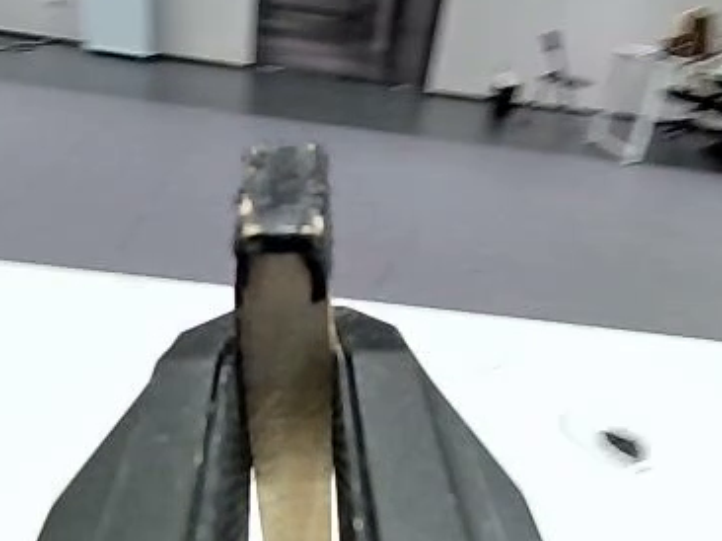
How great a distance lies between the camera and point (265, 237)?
2.74 inches

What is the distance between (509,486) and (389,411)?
15 millimetres

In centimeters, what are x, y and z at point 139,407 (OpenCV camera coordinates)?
(-2.6, 1.6, 6.8)

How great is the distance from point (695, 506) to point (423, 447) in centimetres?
35.7

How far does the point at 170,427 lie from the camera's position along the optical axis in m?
0.065

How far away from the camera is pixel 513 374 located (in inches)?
17.41

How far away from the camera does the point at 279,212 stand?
72 mm

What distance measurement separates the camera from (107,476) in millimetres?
59

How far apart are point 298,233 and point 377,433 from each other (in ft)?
0.080

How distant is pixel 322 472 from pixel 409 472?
2.7 centimetres

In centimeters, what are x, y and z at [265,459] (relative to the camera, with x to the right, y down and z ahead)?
(-1.3, 2.7, 8.2)

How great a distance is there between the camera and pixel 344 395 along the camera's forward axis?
72 millimetres

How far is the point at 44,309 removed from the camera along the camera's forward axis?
0.419 meters

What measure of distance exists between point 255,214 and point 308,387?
0.078 ft

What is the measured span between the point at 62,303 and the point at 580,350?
16.02 inches

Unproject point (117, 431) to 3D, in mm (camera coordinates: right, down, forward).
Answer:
(-27, 18, 64)

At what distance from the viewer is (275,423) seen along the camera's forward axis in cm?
8.0

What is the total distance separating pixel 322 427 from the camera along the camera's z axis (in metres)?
0.080
